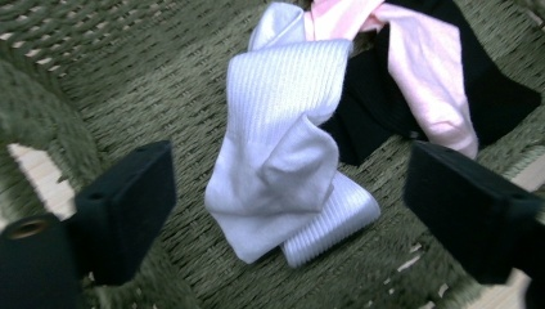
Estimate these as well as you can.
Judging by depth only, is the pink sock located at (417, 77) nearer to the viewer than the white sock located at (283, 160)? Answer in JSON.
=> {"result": false}
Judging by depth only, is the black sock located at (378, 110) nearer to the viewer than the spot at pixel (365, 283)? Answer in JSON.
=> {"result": false}
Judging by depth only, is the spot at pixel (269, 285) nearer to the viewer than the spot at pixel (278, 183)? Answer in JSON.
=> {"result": false}
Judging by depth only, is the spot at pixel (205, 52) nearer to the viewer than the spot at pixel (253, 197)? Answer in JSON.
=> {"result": false}
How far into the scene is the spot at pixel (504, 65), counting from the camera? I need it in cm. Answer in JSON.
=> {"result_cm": 24.5}
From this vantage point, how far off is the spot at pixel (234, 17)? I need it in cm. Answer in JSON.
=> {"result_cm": 24.1}
